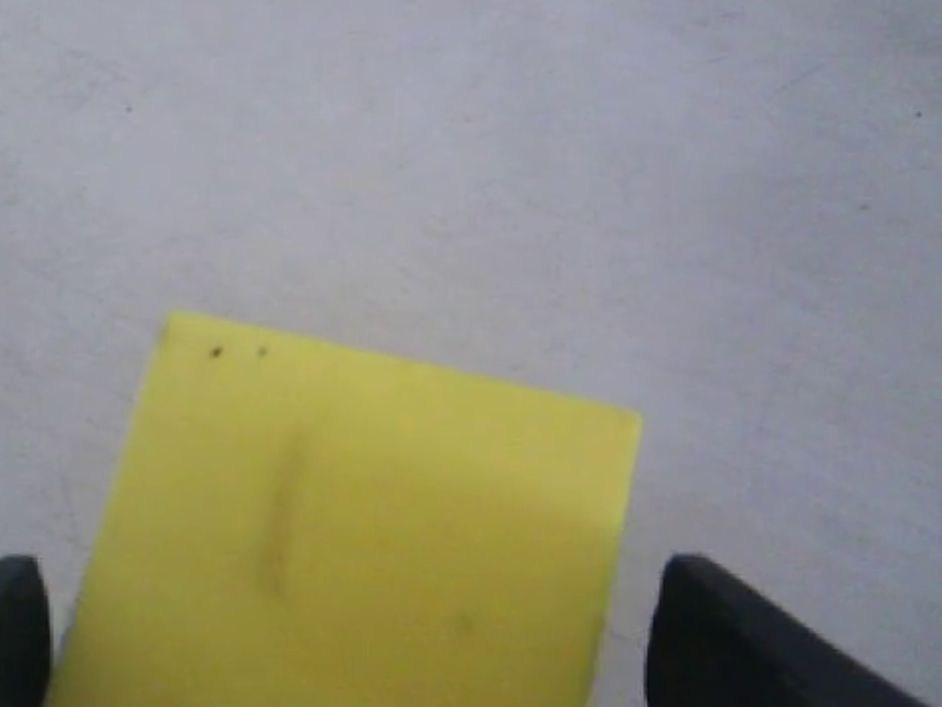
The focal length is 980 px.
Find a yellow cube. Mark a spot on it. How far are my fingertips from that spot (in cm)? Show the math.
Where the fingertips would meet: at (354, 623), depth ≈ 12.0 cm
Yellow cube: at (325, 678), depth ≈ 10.9 cm
Forward = object depth - fingertip depth = 10.9 - 12.0 = -1.1 cm
Right of the fingertips ≈ -0.3 cm
Down from the fingertips ≈ 0.3 cm
Straight-line distance = sqrt(forward^2 + right^2 + down^2) = sqrt((-1.1)^2 + (-0.3)^2 + 0.3^2) = 1.2 cm
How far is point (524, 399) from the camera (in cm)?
11.3
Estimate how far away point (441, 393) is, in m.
0.114
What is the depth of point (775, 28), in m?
0.185
